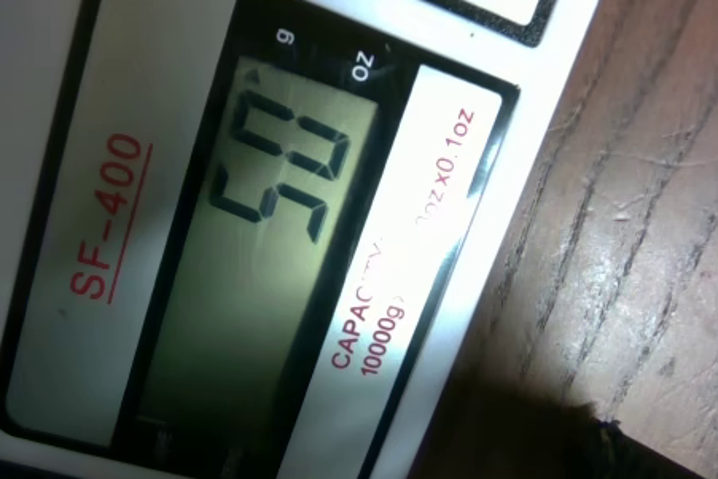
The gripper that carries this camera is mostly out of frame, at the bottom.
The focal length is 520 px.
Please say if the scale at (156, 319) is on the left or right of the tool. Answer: Easy: left.
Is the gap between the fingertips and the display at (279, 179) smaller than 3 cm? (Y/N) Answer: N
